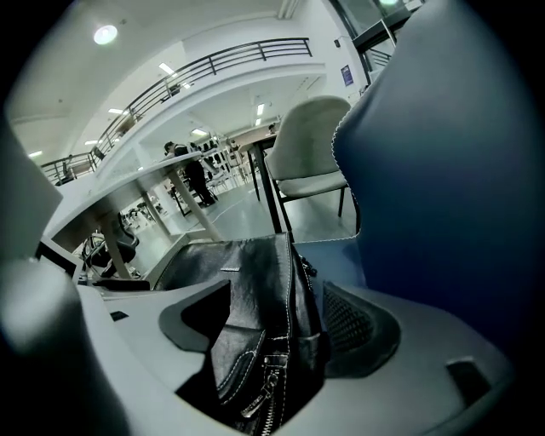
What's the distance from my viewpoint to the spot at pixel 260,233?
4.0 feet
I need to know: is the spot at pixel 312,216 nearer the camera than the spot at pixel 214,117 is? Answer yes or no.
yes
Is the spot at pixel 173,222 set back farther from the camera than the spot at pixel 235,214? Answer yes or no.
yes
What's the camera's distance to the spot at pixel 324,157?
1.4 feet
